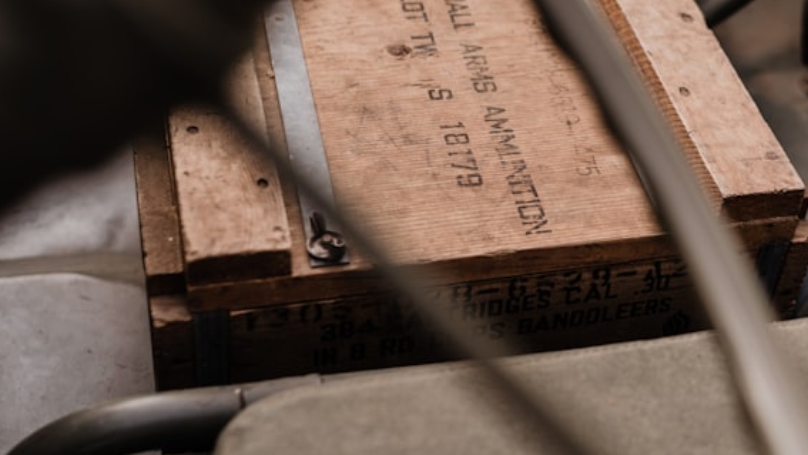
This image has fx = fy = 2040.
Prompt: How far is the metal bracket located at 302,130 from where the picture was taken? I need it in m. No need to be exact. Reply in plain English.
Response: Around 1.3 m.

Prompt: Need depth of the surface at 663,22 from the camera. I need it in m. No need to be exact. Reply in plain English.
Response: Maybe 1.5 m.

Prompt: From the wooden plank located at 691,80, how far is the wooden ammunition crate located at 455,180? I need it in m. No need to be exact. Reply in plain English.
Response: 0.2 m or so.

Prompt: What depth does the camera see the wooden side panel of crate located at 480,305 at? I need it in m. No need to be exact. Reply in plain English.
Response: I'd say 1.3 m.

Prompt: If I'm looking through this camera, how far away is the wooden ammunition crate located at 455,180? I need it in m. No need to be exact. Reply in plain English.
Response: Somewhere near 1.3 m.

